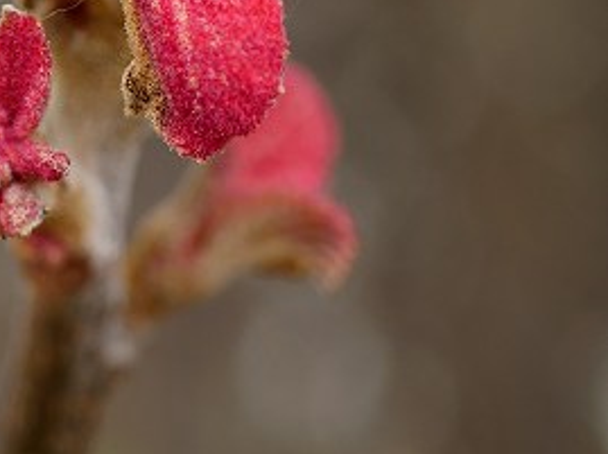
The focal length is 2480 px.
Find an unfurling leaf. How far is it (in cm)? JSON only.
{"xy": [5, 125], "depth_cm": 16.5}
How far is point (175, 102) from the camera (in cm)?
15.6
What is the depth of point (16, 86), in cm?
16.5
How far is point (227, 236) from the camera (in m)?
0.21
